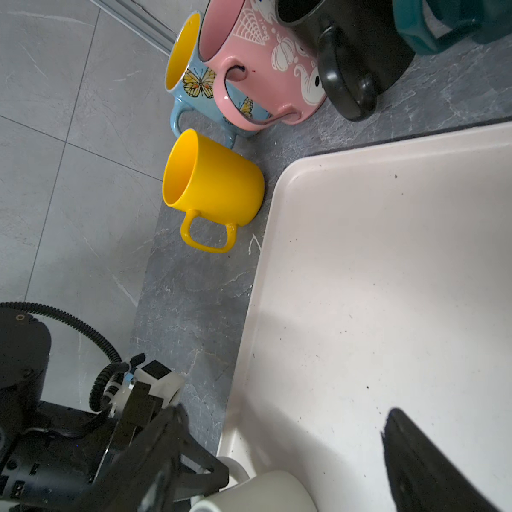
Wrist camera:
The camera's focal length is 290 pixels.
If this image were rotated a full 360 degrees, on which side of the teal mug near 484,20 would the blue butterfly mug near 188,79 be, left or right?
Left.

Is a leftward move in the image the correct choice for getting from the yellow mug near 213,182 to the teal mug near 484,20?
No.

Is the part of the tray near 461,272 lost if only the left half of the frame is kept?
Yes.

